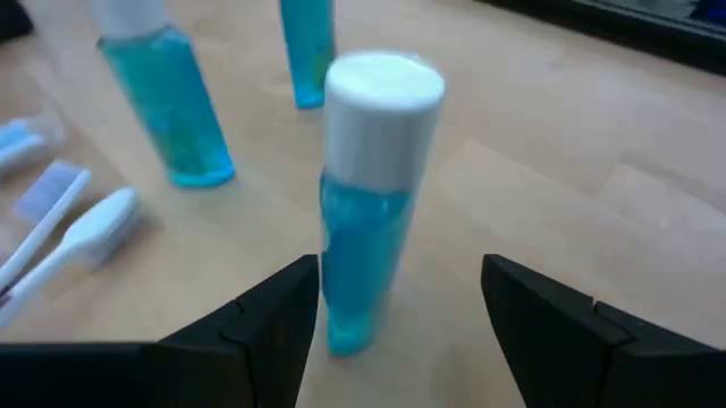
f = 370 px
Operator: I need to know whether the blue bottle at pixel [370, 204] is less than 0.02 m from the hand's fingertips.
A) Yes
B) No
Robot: B
